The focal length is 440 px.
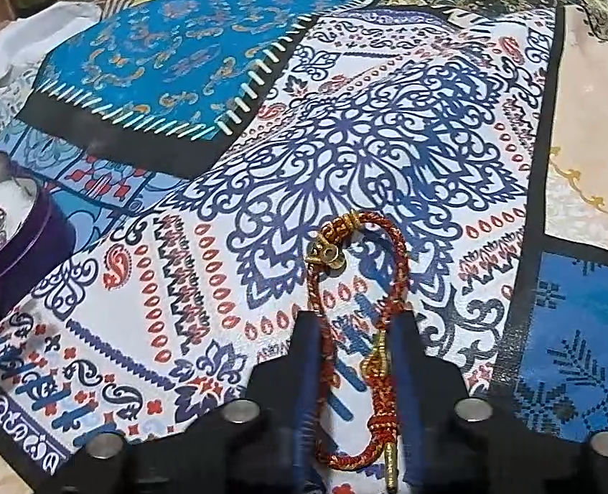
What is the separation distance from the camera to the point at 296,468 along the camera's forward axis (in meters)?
0.070

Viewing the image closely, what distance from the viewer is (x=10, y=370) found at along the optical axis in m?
0.122

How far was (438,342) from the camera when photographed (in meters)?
0.115

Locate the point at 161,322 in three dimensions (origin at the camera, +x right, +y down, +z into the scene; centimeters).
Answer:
(-4.5, 2.4, 13.4)

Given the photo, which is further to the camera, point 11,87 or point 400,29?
point 11,87

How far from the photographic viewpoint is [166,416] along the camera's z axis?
11.2 cm

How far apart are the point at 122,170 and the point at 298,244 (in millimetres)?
149

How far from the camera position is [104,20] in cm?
31.9

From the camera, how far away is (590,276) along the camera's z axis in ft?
0.384

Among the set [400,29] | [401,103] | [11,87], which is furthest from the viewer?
[11,87]

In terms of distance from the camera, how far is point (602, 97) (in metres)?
0.180

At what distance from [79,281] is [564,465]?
0.159 m

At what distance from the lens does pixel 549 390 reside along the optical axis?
0.098 meters

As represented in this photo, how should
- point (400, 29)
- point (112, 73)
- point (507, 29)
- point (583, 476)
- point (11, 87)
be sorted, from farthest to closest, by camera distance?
point (11, 87) > point (112, 73) > point (400, 29) > point (507, 29) > point (583, 476)

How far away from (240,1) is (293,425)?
365 mm

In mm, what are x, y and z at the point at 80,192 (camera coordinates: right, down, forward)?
(-130, -29, 233)

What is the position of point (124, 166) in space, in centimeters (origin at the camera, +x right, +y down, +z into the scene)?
(-10.5, -4.5, 24.1)

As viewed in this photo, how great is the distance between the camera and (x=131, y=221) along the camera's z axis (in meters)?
0.163

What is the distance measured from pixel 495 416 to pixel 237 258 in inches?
3.70

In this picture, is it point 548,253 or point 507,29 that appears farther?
point 507,29

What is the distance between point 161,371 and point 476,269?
0.098 m

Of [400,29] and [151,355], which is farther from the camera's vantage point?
[400,29]

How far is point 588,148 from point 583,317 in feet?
0.299
